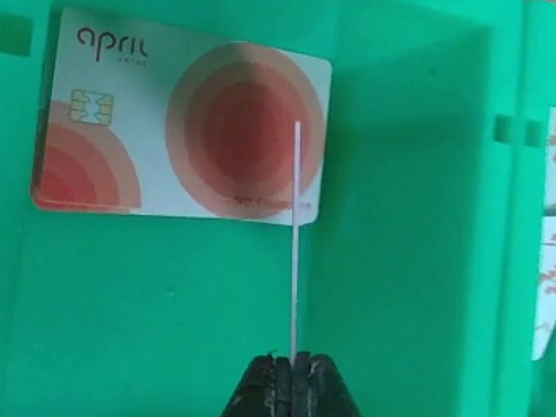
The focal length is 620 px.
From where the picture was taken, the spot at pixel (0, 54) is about one hundred two millimetres away.
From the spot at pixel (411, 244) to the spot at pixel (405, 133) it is thirty-two millimetres.
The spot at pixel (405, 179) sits one hundred seventy-five millimetres from the camera.
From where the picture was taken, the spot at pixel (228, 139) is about one hundred eighty-six millimetres away.
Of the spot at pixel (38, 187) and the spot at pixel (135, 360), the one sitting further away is the spot at pixel (135, 360).
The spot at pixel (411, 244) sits one hundred seventy millimetres from the camera.
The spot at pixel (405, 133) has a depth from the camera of one hundred seventy-six millimetres.
